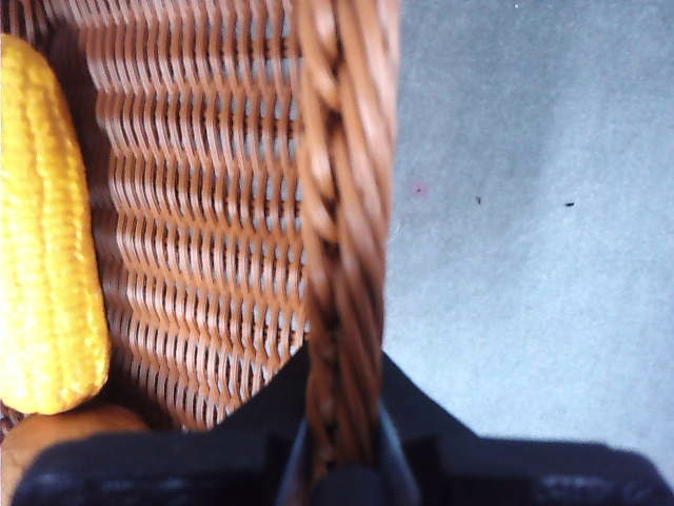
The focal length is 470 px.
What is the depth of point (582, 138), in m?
0.283
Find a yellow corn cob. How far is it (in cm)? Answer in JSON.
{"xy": [55, 347], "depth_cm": 18.9}
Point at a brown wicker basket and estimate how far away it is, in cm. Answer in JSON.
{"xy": [233, 118], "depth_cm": 17.0}
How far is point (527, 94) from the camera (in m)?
0.283
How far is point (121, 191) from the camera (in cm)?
19.7
